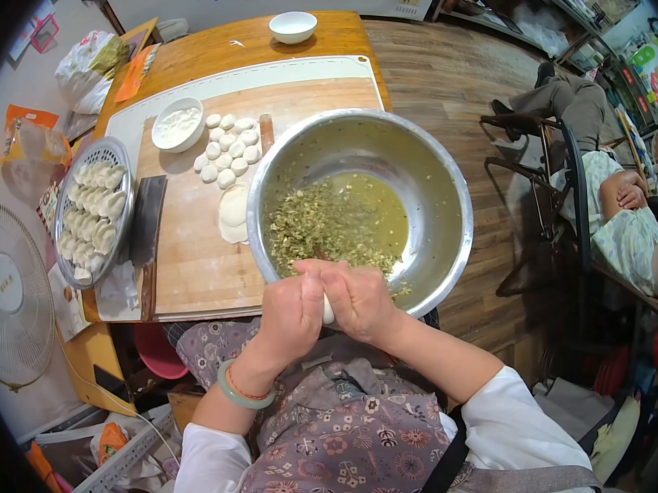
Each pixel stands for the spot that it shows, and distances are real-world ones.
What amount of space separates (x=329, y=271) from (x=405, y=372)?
0.721 feet

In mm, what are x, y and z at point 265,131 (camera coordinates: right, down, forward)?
(-127, -225, 451)

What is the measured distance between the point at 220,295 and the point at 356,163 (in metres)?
0.363

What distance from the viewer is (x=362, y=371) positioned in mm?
275

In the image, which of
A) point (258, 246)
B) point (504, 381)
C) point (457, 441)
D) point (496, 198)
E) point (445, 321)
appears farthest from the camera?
point (496, 198)

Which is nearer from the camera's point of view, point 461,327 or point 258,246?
point 258,246

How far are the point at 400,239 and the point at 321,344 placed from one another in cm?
24.4

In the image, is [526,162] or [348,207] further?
[526,162]

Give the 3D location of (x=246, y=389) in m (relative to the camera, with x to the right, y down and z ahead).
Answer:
(-0.093, 0.156, 0.237)

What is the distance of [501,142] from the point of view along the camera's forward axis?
117.0 cm

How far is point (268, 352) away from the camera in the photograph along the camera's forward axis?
231 mm

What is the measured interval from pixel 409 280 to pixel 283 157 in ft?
0.962

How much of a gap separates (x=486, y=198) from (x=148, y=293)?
1397 millimetres

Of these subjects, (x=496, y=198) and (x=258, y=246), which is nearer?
(x=258, y=246)

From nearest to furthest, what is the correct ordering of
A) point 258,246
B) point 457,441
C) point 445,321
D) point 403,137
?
1. point 457,441
2. point 258,246
3. point 403,137
4. point 445,321

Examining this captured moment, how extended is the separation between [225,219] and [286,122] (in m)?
0.238

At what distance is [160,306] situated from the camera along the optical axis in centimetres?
44.0

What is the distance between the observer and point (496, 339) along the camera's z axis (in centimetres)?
101.5

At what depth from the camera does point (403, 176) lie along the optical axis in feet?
1.501

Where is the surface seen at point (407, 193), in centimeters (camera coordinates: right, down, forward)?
(15.0, -10.3, 46.5)

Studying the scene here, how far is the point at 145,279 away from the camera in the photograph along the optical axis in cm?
41.6

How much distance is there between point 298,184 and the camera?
0.450 m

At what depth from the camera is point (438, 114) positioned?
1.242m
